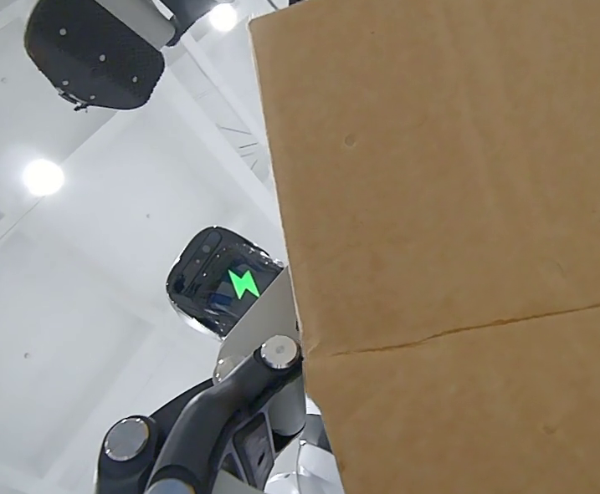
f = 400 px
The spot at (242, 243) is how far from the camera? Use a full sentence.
Along the camera's viewing axis, the spot at (242, 243) is 0.63 metres out.
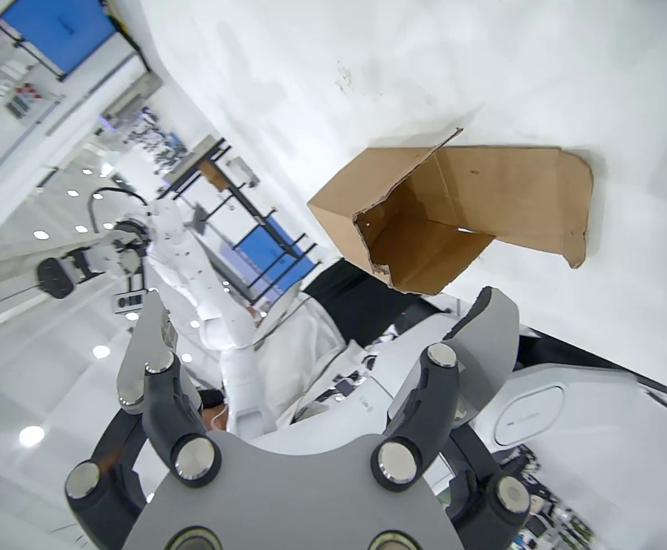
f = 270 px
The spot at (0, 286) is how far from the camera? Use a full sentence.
Along the camera's viewing axis, the spot at (0, 286) is 3.12 metres out.
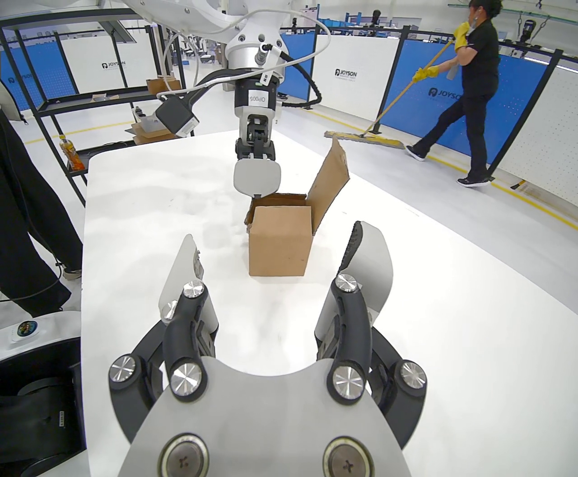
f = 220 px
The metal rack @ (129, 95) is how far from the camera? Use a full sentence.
Along the camera's viewing axis, the metal rack @ (129, 95) is 1.20 metres out.
